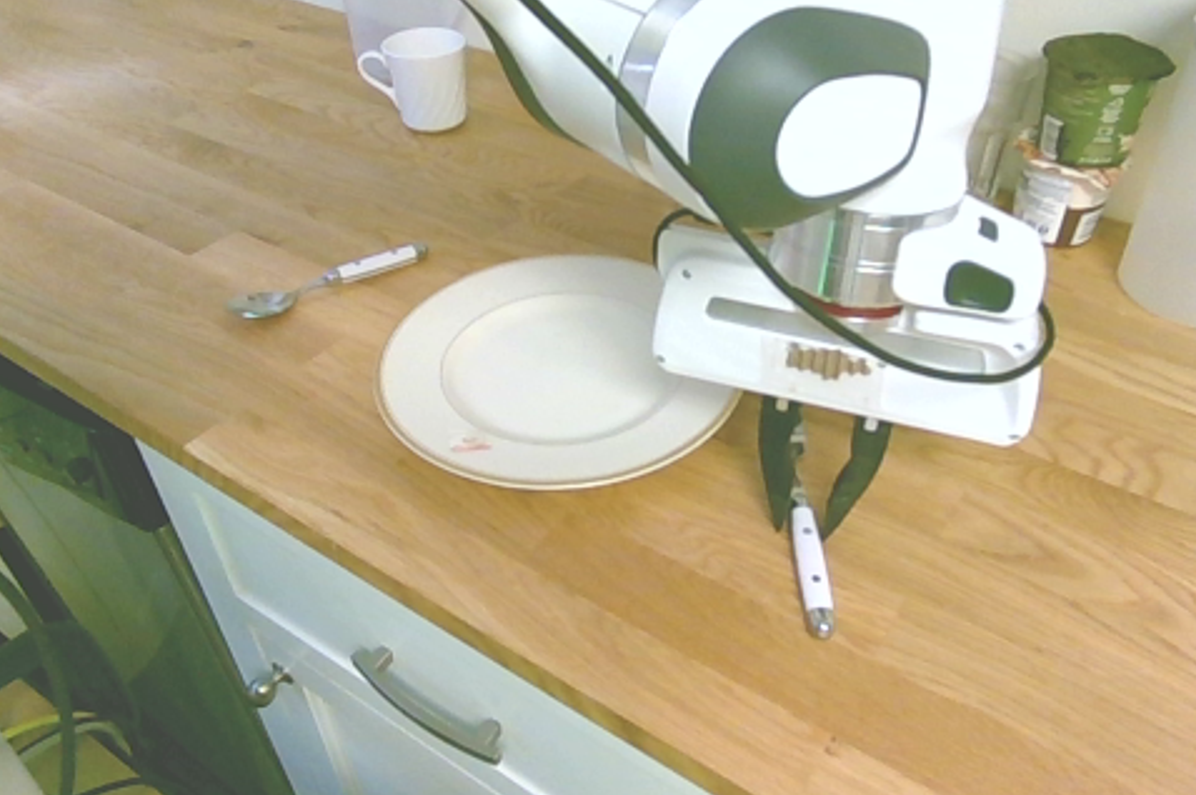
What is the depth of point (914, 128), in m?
0.380
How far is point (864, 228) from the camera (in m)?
0.433
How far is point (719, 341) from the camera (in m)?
0.518
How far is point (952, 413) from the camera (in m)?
0.492
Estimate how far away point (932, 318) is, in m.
0.459
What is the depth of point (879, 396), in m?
0.502
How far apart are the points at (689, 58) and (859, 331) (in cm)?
19.3
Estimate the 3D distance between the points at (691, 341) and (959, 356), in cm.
13.5
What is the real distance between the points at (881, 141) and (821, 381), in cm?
16.7
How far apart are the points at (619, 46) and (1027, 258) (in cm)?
21.4
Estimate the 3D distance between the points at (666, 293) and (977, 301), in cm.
15.5
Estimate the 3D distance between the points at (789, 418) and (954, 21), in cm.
22.7
